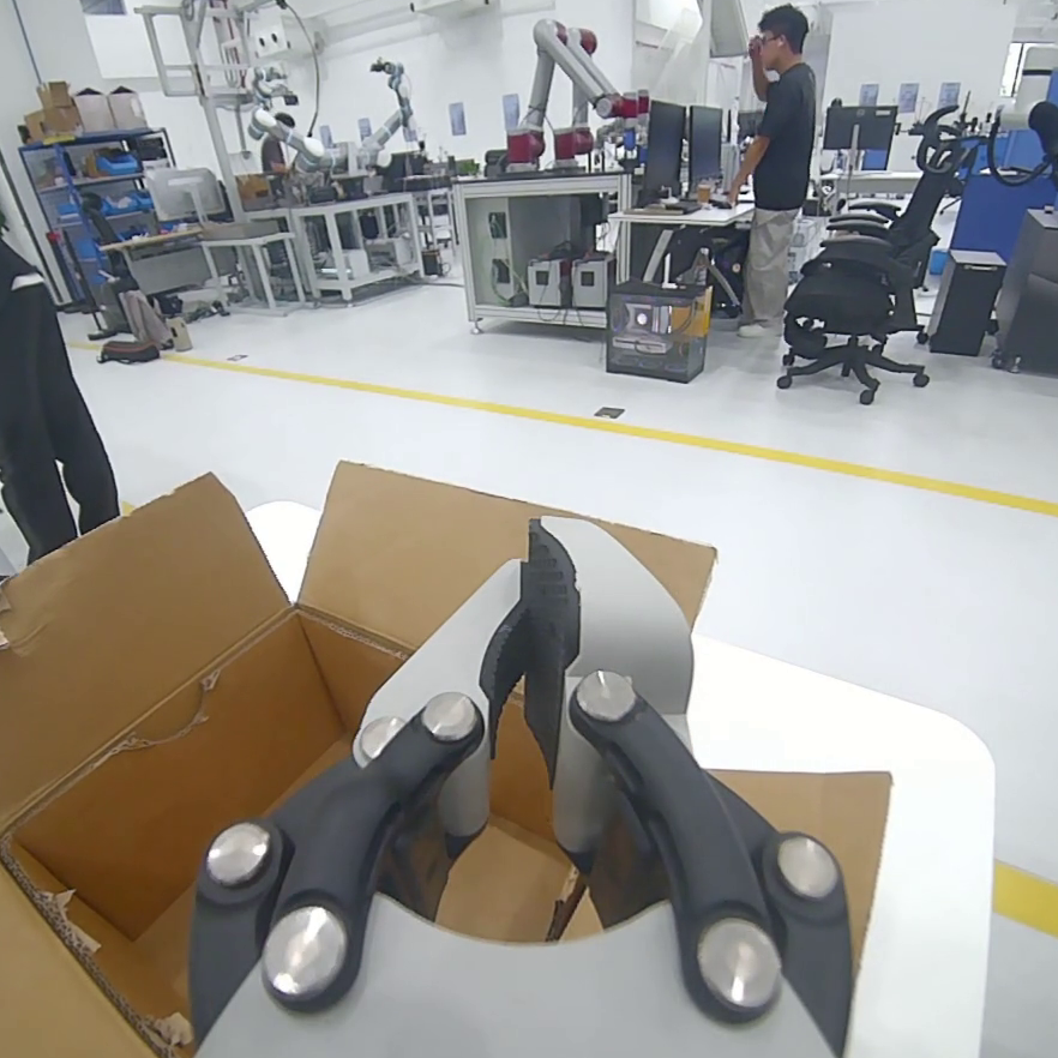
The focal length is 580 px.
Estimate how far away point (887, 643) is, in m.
1.419
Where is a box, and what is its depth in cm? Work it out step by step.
Pixel: (660, 324)
Endpoints: (610, 326), (707, 335)
Size in pixels = √((707 - 610)² + (335 - 326)²) = 97 px
True size ≈ 50.2 cm
Distance from the camera = focal length × true size / size in pixels = 580 × 50.2 / 97 = 300.2 cm
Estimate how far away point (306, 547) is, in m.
0.823
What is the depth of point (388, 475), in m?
0.437
